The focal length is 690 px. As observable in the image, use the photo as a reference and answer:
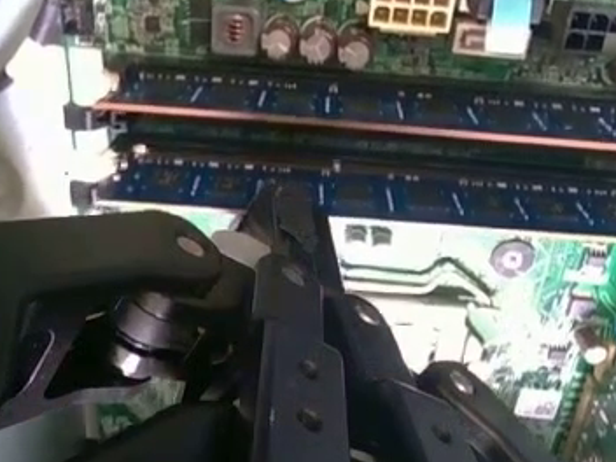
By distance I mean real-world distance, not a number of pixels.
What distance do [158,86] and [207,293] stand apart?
2.83 inches

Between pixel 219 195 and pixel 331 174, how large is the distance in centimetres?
3.0

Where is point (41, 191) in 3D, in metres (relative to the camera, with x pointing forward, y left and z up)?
(0.205, 0.081, 0.012)

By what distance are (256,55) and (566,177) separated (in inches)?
3.33

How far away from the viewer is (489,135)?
149 mm

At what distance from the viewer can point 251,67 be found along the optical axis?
17.0cm

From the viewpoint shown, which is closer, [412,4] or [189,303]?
[189,303]

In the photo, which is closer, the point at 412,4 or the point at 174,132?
the point at 412,4

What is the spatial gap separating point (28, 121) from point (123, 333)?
114mm

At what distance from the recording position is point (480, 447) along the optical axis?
107mm

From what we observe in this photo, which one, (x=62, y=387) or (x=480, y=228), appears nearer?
(x=62, y=387)

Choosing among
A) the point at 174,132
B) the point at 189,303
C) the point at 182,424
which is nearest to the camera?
the point at 182,424

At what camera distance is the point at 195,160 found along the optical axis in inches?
6.91

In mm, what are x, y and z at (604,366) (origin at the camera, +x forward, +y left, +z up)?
(202, -85, -39)

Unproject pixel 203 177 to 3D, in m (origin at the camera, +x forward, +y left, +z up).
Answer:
(0.169, 0.026, 0.013)

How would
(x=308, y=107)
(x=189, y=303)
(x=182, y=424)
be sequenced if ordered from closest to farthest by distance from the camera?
1. (x=182, y=424)
2. (x=189, y=303)
3. (x=308, y=107)

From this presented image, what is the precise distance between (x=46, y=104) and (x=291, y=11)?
76 millimetres

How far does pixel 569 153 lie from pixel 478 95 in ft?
0.10

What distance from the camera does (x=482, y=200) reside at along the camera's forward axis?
0.558 feet

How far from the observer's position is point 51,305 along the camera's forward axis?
86 millimetres

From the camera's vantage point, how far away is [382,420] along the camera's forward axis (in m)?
0.09

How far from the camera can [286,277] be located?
0.393 ft

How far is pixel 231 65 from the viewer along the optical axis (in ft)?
0.56
